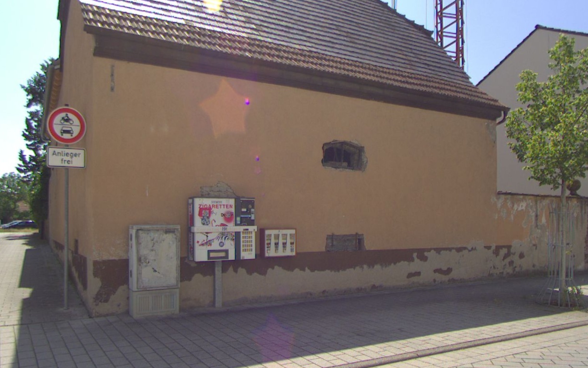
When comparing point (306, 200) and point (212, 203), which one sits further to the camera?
point (306, 200)

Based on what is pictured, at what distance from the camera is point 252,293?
28.2 feet

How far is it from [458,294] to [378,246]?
6.20ft

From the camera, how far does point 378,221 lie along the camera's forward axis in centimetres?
1030

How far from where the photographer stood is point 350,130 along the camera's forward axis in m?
9.97

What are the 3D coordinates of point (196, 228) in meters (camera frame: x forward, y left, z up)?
(7.62, 1.60, -0.71)

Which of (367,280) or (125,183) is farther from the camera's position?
(367,280)

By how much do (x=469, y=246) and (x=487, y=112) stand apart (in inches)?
130

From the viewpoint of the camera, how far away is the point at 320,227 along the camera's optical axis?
30.9 ft

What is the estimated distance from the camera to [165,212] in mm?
7797

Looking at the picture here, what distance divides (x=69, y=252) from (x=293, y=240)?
531cm

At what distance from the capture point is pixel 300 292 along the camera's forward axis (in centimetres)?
912

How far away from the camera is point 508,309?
25.7 feet

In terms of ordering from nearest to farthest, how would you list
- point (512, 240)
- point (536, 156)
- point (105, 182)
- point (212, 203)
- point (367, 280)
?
point (105, 182) < point (212, 203) < point (536, 156) < point (367, 280) < point (512, 240)

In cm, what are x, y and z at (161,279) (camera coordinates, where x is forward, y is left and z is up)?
(731, 212, -145)

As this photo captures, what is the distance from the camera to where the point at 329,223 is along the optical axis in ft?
31.5

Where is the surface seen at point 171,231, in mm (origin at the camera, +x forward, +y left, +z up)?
(7472, 1981, -728)

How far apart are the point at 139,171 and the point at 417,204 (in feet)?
20.9

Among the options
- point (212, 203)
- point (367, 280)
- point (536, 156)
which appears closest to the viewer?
point (212, 203)

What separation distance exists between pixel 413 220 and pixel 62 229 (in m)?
8.97

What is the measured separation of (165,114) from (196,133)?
1.98ft

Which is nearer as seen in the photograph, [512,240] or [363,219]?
[363,219]

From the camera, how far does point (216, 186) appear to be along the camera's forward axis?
27.3ft
